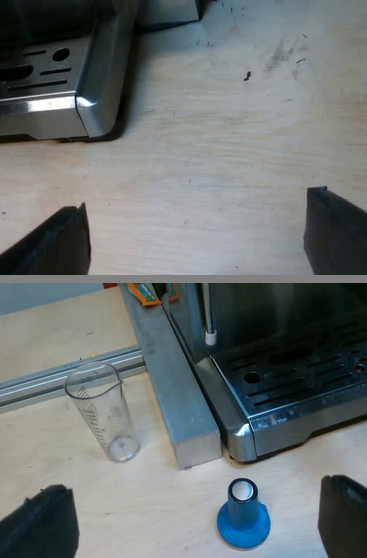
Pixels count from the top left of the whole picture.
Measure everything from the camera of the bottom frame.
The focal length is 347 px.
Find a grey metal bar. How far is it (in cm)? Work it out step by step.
Location: (172, 380)
Opposite edges: (150, 376), (188, 364)
Apparent size = √((188 − 150)² + (376 − 364)²) = 40 px
Real size ≈ 4.9 cm
Depth = focal length × real size ÷ apparent size = 347 × 4.9 ÷ 40 = 42.5 cm
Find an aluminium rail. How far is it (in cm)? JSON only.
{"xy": [57, 377], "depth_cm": 48.8}
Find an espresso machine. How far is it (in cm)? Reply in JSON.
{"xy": [287, 369], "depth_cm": 39.4}
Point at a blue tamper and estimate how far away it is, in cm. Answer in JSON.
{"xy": [243, 515], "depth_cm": 29.8}
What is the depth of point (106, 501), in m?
0.38
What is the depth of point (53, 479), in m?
0.41
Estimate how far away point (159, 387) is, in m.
0.41
